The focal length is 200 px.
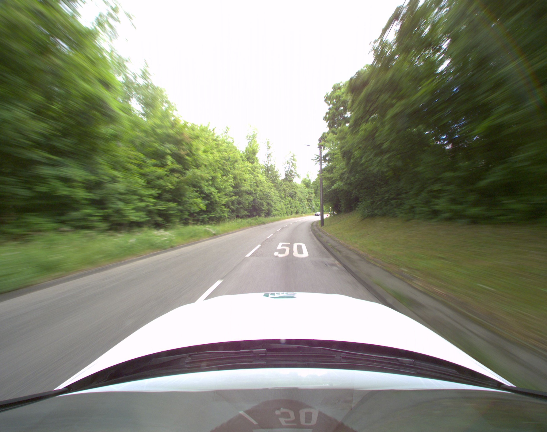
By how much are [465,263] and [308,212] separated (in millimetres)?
70030

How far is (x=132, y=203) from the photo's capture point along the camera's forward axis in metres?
9.07

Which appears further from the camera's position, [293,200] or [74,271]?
[293,200]

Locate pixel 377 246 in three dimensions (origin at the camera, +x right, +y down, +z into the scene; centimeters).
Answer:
(370, 114, 755)

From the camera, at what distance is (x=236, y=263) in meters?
6.61

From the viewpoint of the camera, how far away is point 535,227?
428 centimetres

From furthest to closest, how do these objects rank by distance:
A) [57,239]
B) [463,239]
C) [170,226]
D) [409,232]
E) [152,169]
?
[170,226]
[152,169]
[409,232]
[57,239]
[463,239]

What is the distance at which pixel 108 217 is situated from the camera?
7.85m

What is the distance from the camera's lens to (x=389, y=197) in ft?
37.3

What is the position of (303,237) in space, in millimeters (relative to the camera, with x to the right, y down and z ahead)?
(1859, 1587, 14589)

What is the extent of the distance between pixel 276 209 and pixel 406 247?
3961cm

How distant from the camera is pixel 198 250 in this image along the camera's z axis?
8758 mm

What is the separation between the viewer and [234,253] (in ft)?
27.2

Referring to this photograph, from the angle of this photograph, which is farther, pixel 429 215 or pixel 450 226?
pixel 429 215

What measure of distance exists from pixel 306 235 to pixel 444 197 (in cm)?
995

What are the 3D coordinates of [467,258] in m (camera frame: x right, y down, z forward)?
(4.05, 0.92, 4.36)

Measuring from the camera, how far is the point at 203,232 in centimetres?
1292

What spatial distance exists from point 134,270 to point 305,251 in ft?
19.9

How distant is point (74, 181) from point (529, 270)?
1224 cm

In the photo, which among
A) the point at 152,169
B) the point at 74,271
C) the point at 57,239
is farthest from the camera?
the point at 152,169

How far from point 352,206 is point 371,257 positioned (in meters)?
19.4

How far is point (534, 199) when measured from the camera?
4124 millimetres

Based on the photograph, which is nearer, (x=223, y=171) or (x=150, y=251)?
(x=150, y=251)
